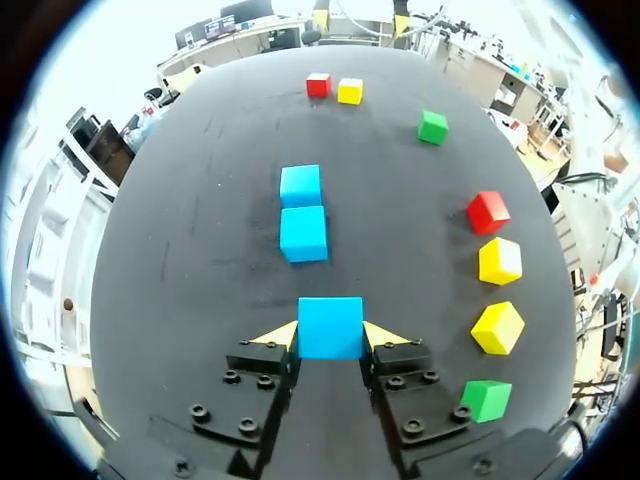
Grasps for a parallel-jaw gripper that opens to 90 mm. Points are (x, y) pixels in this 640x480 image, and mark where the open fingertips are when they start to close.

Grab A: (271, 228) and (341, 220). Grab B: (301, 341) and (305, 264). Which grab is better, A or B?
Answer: A

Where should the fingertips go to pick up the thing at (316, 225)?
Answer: [[273, 242], [341, 239]]

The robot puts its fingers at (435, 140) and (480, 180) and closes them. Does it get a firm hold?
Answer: No

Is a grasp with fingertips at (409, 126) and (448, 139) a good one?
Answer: Yes

